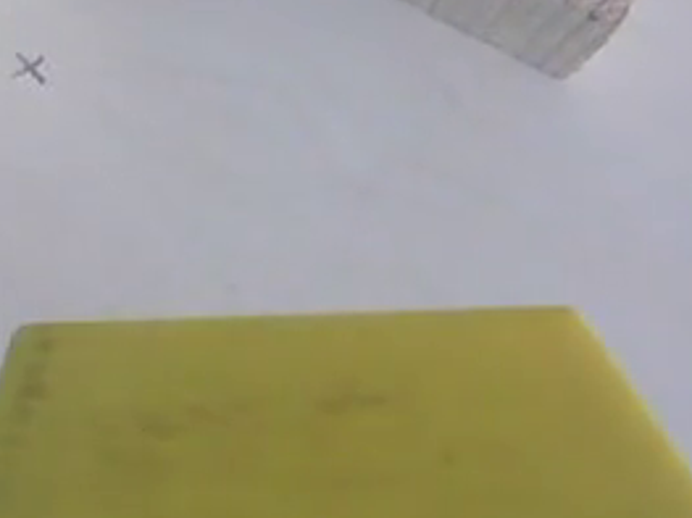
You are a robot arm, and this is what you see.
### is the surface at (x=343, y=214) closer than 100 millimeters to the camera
no

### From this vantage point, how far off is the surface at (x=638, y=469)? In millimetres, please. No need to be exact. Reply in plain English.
The surface at (x=638, y=469) sits 100 millimeters from the camera.

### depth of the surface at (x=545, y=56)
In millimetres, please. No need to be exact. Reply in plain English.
Measured from the camera, the surface at (x=545, y=56) is 313 millimeters away.

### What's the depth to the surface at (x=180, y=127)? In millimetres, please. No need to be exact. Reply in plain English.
From the viewpoint of this photo, the surface at (x=180, y=127) is 321 millimeters away.

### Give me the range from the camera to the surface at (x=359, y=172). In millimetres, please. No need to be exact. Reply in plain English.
From the look of it, the surface at (x=359, y=172) is 322 millimeters from the camera.

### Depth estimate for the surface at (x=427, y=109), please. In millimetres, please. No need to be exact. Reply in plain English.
Measured from the camera, the surface at (x=427, y=109) is 324 millimeters away.

